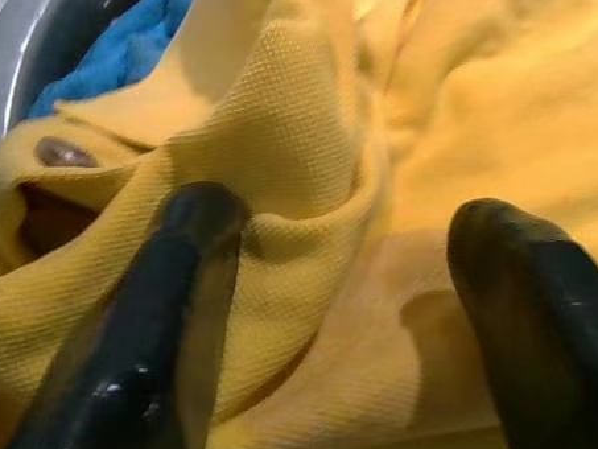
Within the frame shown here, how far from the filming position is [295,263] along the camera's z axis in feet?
0.327

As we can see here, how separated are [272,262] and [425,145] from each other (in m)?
0.055

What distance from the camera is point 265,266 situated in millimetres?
101

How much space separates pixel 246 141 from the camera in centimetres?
9.8

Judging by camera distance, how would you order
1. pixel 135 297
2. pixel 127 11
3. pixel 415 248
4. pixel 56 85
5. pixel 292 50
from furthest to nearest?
pixel 127 11, pixel 56 85, pixel 415 248, pixel 292 50, pixel 135 297

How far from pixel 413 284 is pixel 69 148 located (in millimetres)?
78

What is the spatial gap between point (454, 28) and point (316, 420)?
106mm

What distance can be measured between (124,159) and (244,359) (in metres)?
0.054

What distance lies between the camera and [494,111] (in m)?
0.132

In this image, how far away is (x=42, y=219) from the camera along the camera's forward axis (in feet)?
0.348

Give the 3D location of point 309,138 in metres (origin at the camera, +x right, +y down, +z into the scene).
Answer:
(0.002, -0.016, 0.096)

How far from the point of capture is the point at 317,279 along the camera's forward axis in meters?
0.099

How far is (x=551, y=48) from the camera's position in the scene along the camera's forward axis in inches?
5.62

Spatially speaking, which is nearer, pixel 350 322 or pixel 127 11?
pixel 350 322

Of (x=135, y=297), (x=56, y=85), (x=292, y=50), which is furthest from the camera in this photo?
(x=56, y=85)

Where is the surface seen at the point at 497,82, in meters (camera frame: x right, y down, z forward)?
(0.051, -0.037, 0.135)

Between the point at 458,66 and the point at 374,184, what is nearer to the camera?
the point at 374,184

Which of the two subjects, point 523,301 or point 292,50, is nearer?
point 523,301

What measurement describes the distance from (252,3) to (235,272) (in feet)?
0.200

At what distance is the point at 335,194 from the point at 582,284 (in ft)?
0.151

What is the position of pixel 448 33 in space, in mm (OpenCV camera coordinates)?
(40, -51, 140)

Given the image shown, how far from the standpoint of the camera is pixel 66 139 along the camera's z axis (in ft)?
0.386

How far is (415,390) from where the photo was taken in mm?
91
